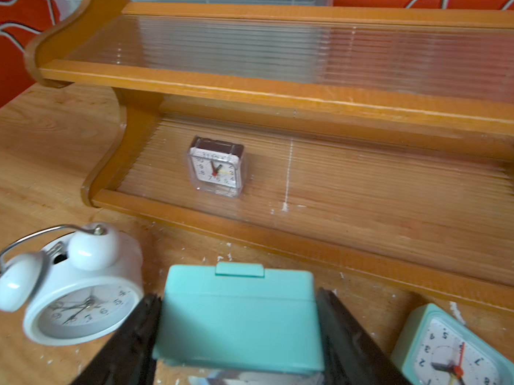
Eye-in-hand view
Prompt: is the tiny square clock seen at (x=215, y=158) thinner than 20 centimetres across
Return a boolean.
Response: true

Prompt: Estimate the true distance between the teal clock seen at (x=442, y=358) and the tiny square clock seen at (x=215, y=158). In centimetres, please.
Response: 23.8 centimetres

